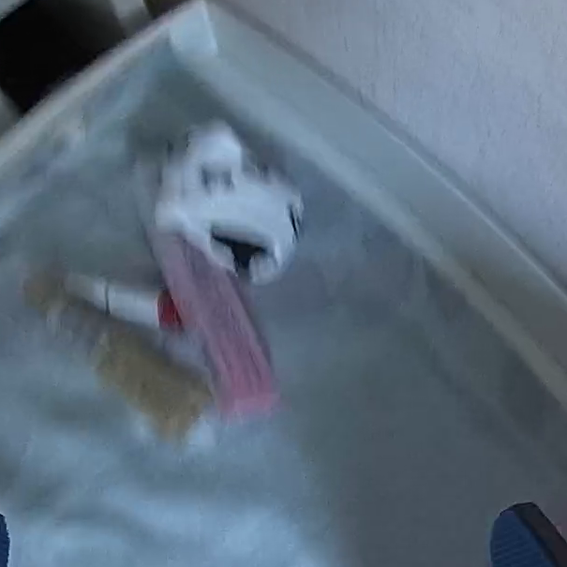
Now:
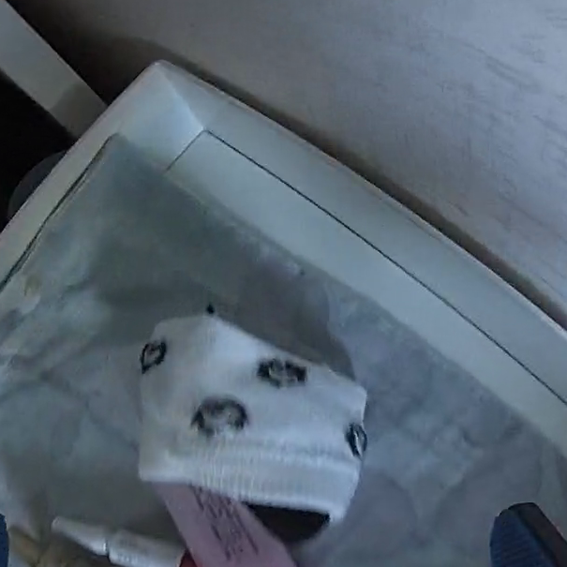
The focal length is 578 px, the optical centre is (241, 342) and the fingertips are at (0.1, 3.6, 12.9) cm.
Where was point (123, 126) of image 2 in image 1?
[170, 29]
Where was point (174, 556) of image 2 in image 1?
[157, 295]
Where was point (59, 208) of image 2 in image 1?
[116, 72]
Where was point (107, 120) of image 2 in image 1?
[162, 21]
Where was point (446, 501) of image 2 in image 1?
[348, 277]
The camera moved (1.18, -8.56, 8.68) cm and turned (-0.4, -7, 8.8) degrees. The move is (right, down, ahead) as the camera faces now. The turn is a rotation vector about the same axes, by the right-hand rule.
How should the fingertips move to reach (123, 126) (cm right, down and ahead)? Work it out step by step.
Match in image 1: (170, 29)
Lens distortion: too large to triangulate
Depth by eye ≈ 19.0 cm
Right of the camera ≈ -4.2 cm
Down from the camera ≈ -7.6 cm
Offset = (right, down, depth) − fingertips = (-4.2, -7.6, 19.0) − (0.1, 3.6, 12.9) = (-4.3, -11.2, 6.1) cm
If I closed now, would that point be between the fingertips? no
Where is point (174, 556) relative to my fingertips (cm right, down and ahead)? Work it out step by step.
Match in image 1: (157, 295)
Lens distortion: large, but it mostly cancels out here
Corrected for the turn = (157, 295) rotated by (0.4, 7, -8.8) degrees = (221, 299)
Disparity in y = 299 − 556 = -257 px
Pixels from centre = 299 − 342 = -43 px
Depth = (focal length × move down − pixels from centre × move ahead) / disparity = (578 × (-8.56) − (-43) × 8.68) / (-257) = (-4947.68 − (-373.24)) / (-257) = -4574.44 / (-257) = 17.8 cm
Right of the camera ≈ -2.2 cm
Down from the camera ≈ 7.0 cm
Offset = (right, down, depth) − fingertips = (-2.2, 7.0, 17.8) − (0.1, 3.6, 12.9) = (-2.3, 3.4, 4.9) cm
If I closed now, would that point be between the fingertips? no
